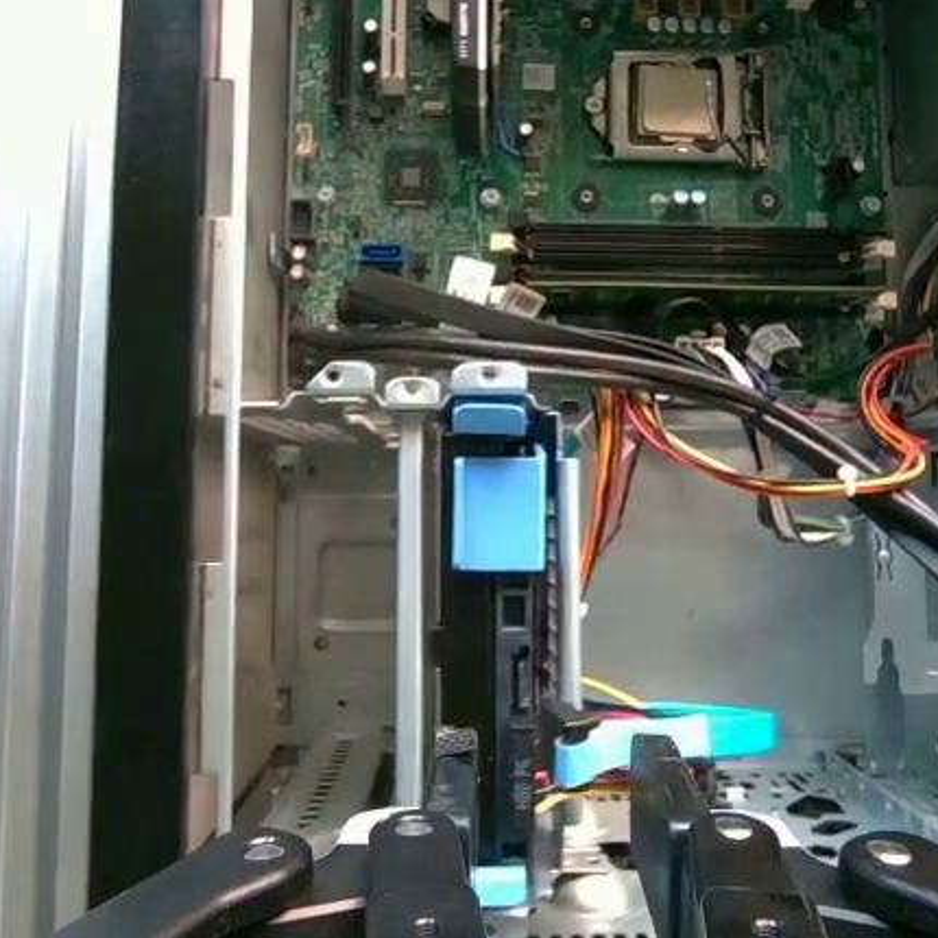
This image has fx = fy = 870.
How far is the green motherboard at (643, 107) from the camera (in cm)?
36.1
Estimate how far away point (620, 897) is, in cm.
20.1
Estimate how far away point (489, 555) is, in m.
0.197
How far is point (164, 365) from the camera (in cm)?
18.0
